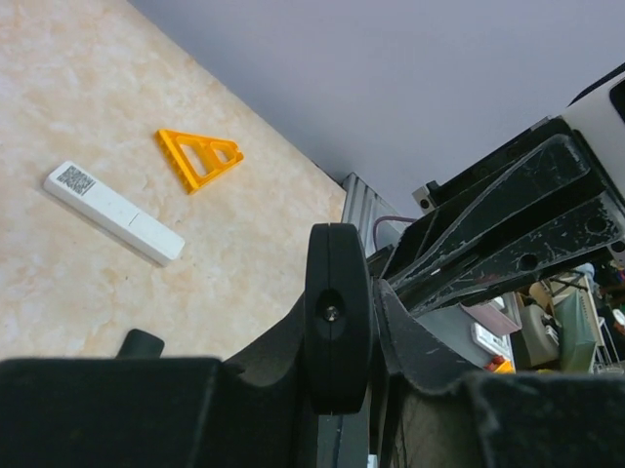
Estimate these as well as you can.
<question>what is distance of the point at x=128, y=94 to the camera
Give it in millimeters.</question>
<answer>Around 601 millimeters.</answer>
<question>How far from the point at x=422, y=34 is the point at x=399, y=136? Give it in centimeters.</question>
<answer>Approximately 19.7 centimeters.</answer>
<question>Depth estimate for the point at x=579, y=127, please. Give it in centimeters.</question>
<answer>Approximately 18.7 centimeters.</answer>
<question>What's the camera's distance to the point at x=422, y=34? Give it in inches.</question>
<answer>Roughly 27.0 inches.</answer>
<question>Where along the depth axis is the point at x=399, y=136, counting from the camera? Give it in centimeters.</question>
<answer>It's about 82.5 centimeters away.</answer>
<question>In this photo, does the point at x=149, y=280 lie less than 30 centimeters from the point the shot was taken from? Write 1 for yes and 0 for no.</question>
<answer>0</answer>
